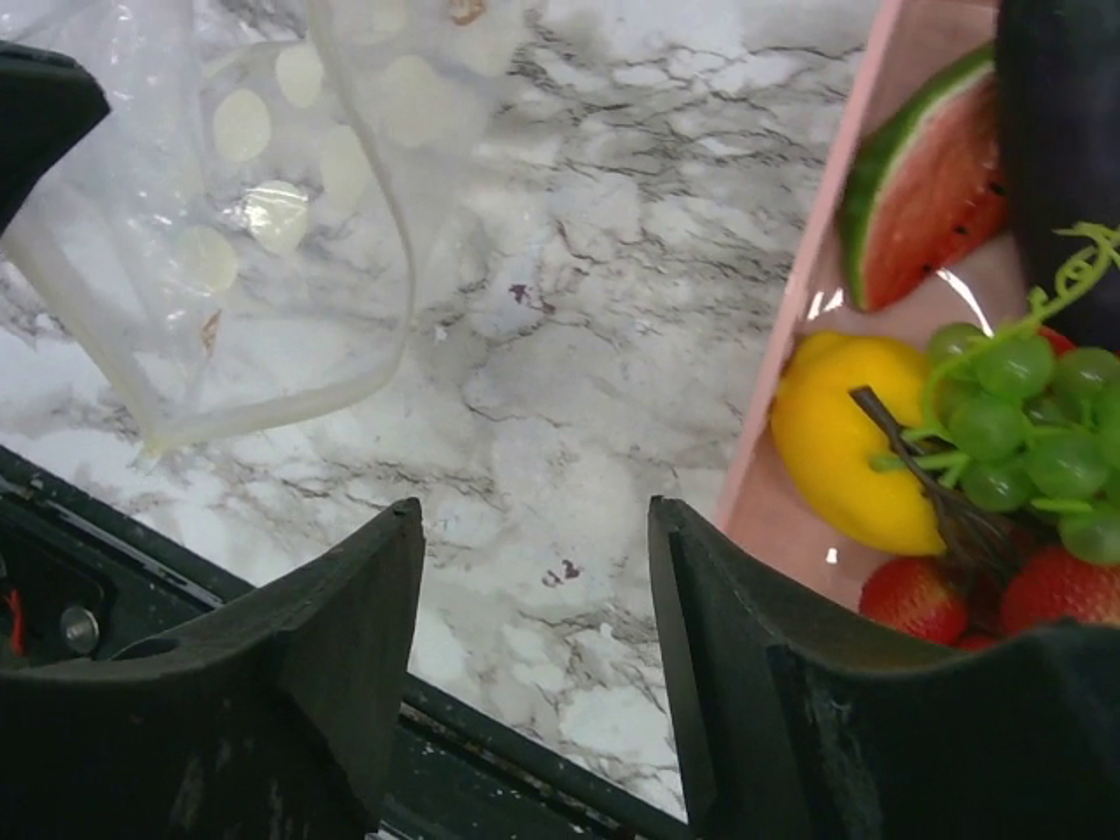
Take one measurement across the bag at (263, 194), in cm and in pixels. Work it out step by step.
True span ≈ 20.2 cm
Edge pixels: (263, 44), (263, 427)
Span in pixels = 427 - 44 = 383 px
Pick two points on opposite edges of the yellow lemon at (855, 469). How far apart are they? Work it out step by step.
True span ≈ 7.6 cm
Edge pixels: (844, 334), (862, 543)
Span in pixels = √((862 - 844)² + (543 - 334)²) = 210 px
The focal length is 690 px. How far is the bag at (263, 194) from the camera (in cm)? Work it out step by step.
Depth = focal length · true span / span in pixels = 690 · 20.2 / 383 = 36.4 cm
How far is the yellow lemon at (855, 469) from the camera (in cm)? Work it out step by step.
Depth = focal length · true span / span in pixels = 690 · 7.6 / 210 = 25.0 cm
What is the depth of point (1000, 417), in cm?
19.4
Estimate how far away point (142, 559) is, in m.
0.415
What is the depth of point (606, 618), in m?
0.332
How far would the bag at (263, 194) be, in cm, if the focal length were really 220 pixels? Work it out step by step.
Depth = focal length · true span / span in pixels = 220 · 20.2 / 383 = 11.6 cm
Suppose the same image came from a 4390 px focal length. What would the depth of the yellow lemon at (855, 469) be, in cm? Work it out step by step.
Depth = focal length · true span / span in pixels = 4390 · 7.6 / 210 = 158.9 cm
